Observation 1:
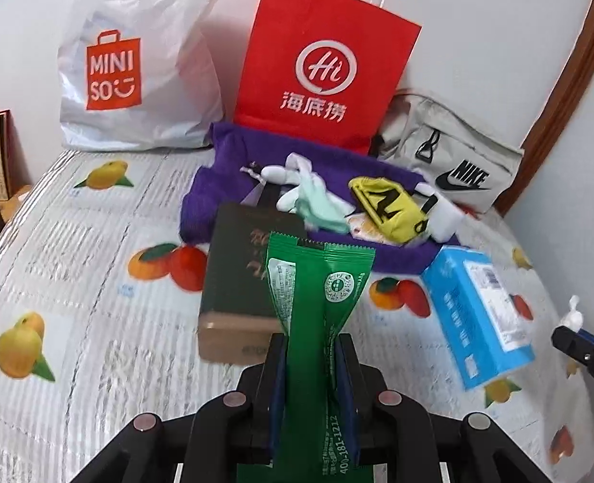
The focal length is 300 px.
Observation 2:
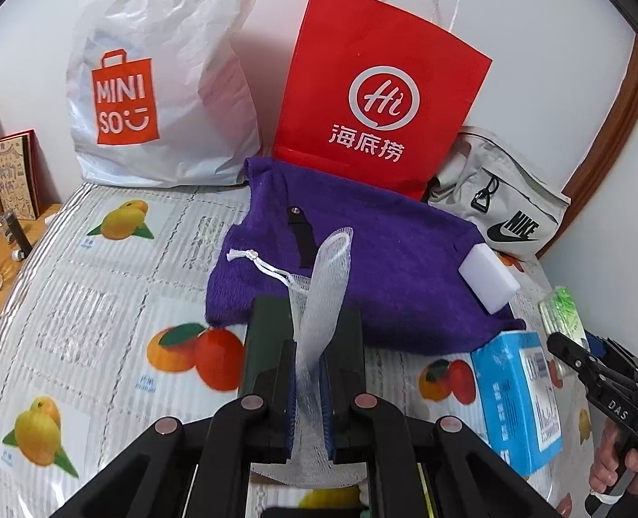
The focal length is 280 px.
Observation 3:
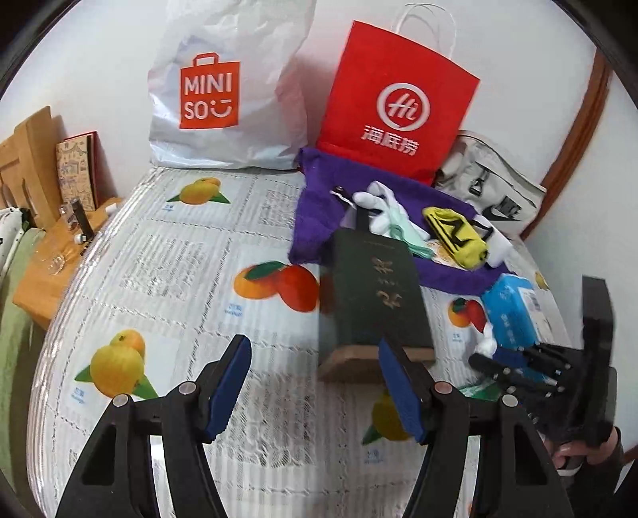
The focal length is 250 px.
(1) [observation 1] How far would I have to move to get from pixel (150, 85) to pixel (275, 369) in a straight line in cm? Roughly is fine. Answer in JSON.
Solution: {"answer_cm": 34}
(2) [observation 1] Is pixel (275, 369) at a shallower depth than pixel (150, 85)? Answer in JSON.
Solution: {"answer": true}
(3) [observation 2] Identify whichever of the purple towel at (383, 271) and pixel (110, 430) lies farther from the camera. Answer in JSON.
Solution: {"answer": "purple towel at (383, 271)"}
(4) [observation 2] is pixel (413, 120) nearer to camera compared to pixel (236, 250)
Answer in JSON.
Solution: {"answer": false}
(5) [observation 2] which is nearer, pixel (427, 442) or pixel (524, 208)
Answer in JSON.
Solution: {"answer": "pixel (427, 442)"}
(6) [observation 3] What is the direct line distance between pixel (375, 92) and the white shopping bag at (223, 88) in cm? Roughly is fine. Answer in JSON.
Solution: {"answer_cm": 22}
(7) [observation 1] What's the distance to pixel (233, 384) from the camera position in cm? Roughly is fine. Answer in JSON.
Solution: {"answer_cm": 20}
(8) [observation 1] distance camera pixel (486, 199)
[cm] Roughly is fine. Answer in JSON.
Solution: {"answer_cm": 52}
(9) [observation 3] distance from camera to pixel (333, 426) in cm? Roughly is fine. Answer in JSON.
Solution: {"answer_cm": 16}
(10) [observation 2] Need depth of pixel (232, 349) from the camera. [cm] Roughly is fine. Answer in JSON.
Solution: {"answer_cm": 21}
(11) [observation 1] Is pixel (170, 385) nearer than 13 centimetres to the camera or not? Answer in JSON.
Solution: {"answer": false}
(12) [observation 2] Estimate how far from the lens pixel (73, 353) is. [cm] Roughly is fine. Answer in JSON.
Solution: {"answer_cm": 15}
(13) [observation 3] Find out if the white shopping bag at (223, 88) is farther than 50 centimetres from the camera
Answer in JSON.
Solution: {"answer": false}
